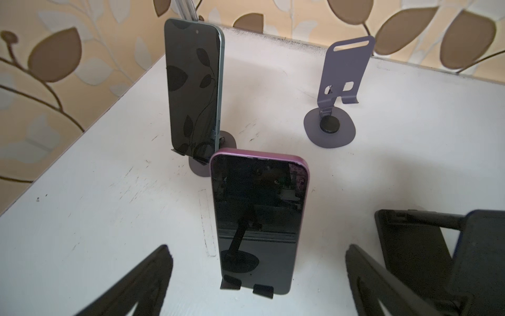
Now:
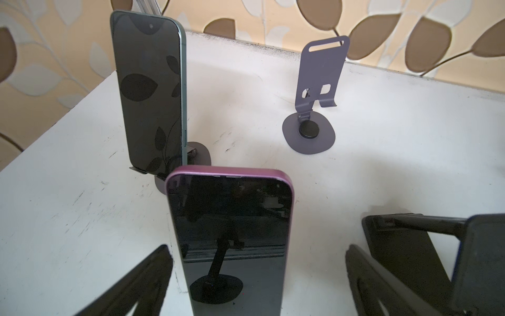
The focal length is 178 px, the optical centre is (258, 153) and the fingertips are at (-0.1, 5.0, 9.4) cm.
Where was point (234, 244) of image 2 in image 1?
[253, 226]
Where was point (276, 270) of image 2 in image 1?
[288, 253]
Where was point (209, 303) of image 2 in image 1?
[231, 271]
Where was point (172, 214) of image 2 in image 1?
[212, 189]
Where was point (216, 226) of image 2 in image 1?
[239, 207]
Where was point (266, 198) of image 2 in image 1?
[283, 190]
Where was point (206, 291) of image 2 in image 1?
[228, 262]
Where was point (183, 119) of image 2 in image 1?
[218, 111]
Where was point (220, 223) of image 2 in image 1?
[242, 206]
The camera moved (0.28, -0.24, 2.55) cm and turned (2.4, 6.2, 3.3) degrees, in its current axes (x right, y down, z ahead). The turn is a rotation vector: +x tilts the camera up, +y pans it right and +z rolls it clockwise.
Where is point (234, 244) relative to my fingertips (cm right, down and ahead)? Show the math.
Match in image 1: (253, 226)
Lens distortion: small
Without the rotation = (253, 226) rotated by (-2.4, -6.2, -3.3) degrees = (238, 236)
Disparity in y = 236 - 244 = -8 px, too small to triangulate
Estimated depth ≈ 11.2 cm
Right of the camera ≈ -1.5 cm
Down from the camera ≈ 5.4 cm
From the fingertips = (right, down, depth) - fingertips = (-1.5, 5.4, 11.2) - (-0.1, 5.0, 9.4) = (-1.4, 0.4, 1.8) cm
Would closing now pinch that exact spot? maybe
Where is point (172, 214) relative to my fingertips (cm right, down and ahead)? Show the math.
Match in image 1: (212, 189)
Lens distortion: small
Without the rotation = (212, 189) rotated by (-2.4, -6.2, -3.3) degrees = (193, 202)
Disparity in x = 193 - 172 = 21 px
Pixels from centre = 193 - 258 = -65 px
Depth = (focal length · move right - pixels from centre · move ahead) / disparity = (178 · 0.28 - (-65) · 2.55) / 21 = (49.84 - (-165.75)) / 21 = 215.59 / 21 = 10.3 cm
Right of the camera ≈ -5.0 cm
Down from the camera ≈ 3.3 cm
From the fingertips = (right, down, depth) - fingertips = (-5.0, 3.3, 10.3) - (-0.1, 5.0, 9.4) = (-4.9, -1.7, 0.9) cm
Would closing now pinch that exact spot? no
